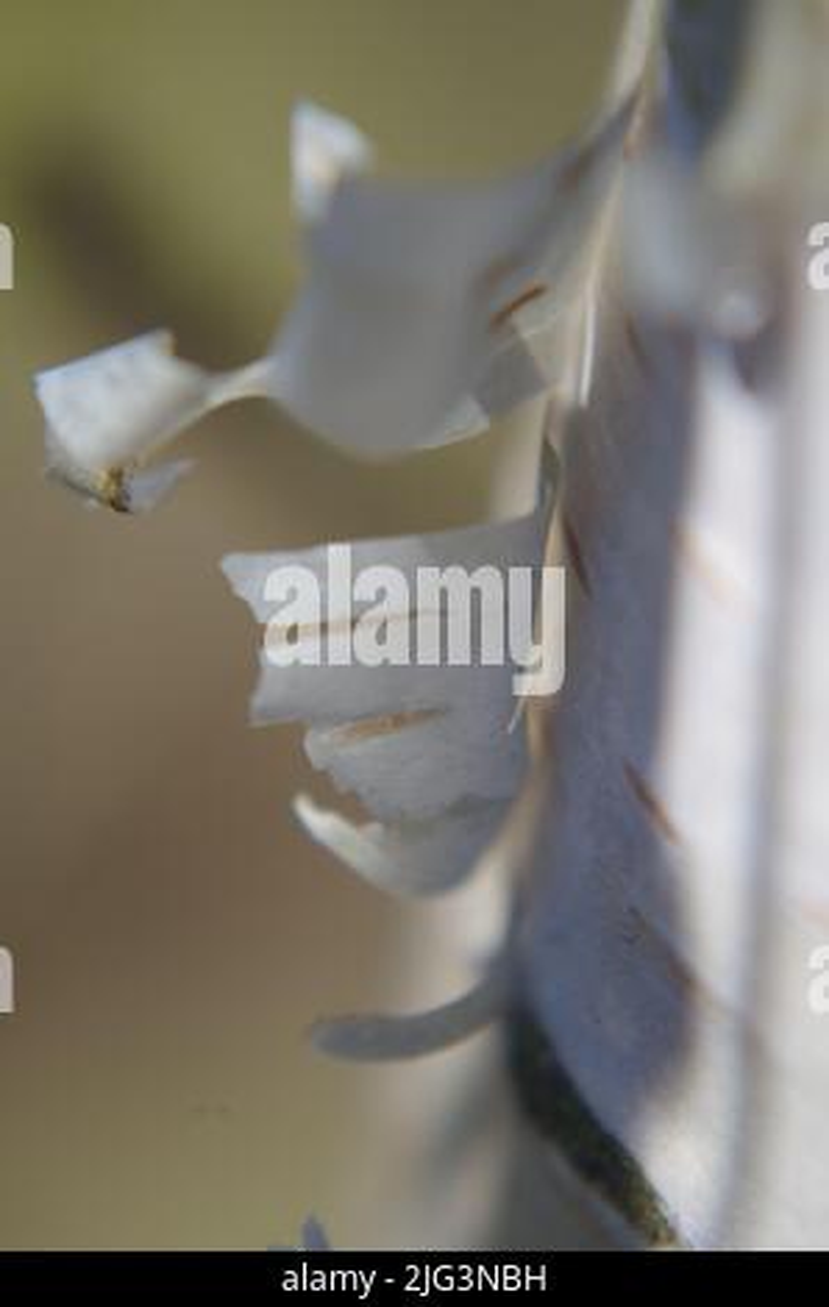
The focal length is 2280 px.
**Question:** If I'm looking through this camera, how far away is the papery white flake seen at (371, 312)? Reply in plain English.
**Answer:** The range from the camera to the papery white flake seen at (371, 312) is 5.6 in.

